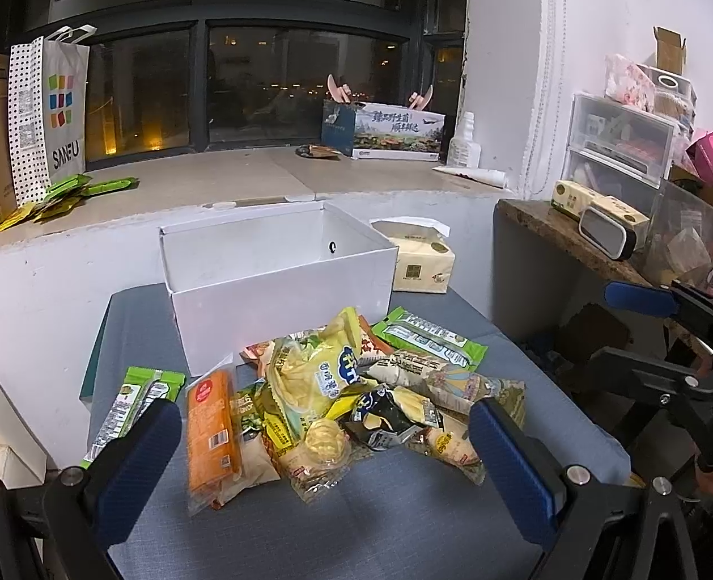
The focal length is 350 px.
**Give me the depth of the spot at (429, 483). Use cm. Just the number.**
29.6

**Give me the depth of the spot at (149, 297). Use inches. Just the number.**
19.6

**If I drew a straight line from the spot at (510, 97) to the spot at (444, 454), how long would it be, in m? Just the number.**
0.861

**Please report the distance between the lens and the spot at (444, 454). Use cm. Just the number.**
31.0

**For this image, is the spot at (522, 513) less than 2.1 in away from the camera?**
nope

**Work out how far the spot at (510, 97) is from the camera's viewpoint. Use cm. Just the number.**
75.3

